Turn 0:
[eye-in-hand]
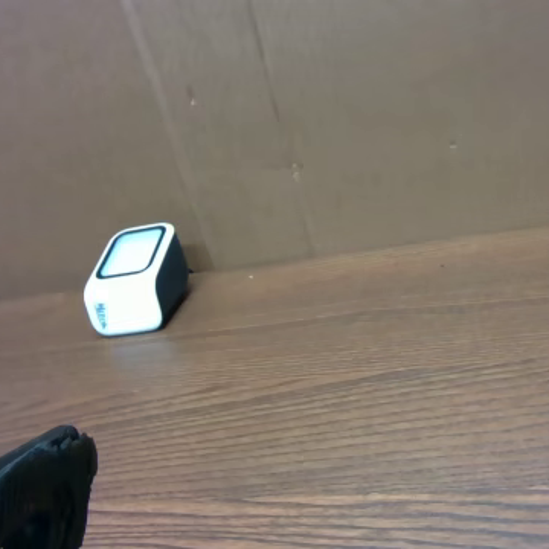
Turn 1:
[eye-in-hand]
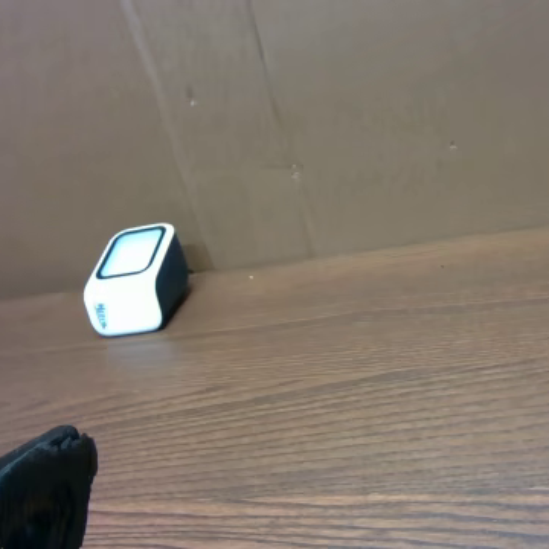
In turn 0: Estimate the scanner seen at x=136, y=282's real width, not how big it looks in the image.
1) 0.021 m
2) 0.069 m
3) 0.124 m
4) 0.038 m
3) 0.124 m
